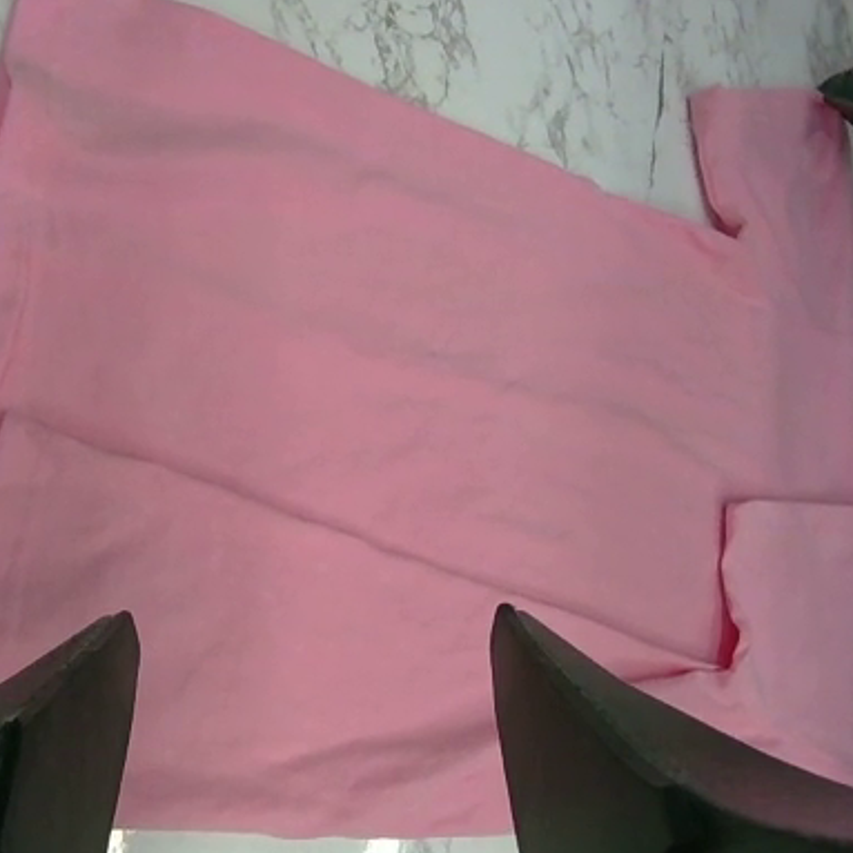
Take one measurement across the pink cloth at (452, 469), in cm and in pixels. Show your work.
Real size ≈ 33.7 cm
Opposite edges: (395, 834), (504, 147)
Apparent size = √((504 - 395)² + (834 - 147)²) = 696 px
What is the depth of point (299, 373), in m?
0.373
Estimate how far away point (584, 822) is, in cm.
9.6
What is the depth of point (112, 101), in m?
0.339
